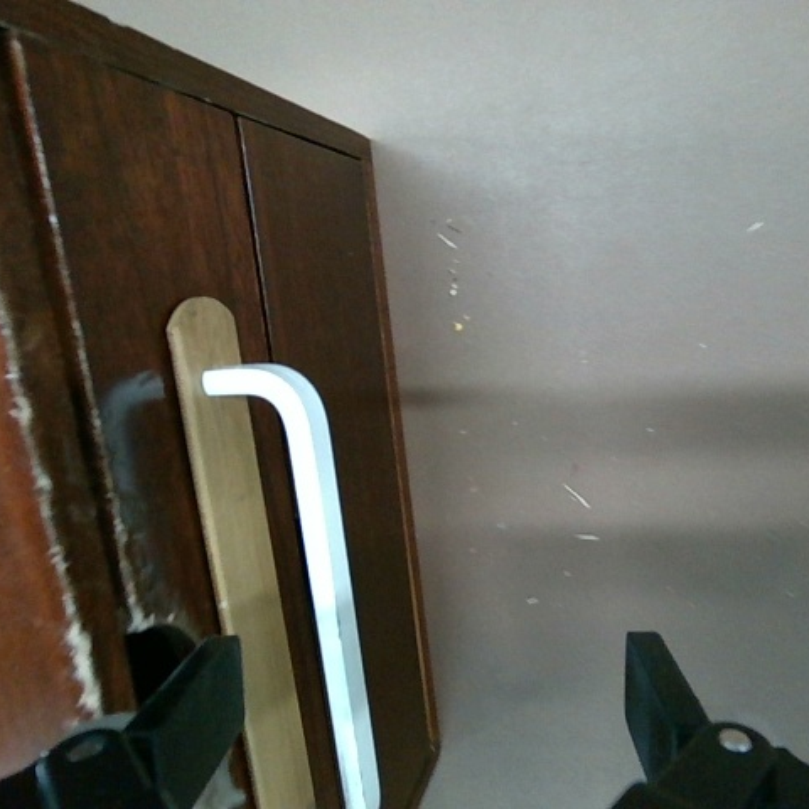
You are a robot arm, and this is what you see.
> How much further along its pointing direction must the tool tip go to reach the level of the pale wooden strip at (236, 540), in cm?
2.5
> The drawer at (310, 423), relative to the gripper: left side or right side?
left
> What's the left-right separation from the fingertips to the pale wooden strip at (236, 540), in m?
left by 0.058
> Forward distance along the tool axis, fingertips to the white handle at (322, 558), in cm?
2.2
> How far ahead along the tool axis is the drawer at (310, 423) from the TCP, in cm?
1.9
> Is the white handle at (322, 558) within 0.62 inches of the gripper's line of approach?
No
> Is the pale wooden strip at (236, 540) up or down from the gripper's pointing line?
up
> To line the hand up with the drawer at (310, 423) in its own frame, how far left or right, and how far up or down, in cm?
left by 3.4, up by 5.8
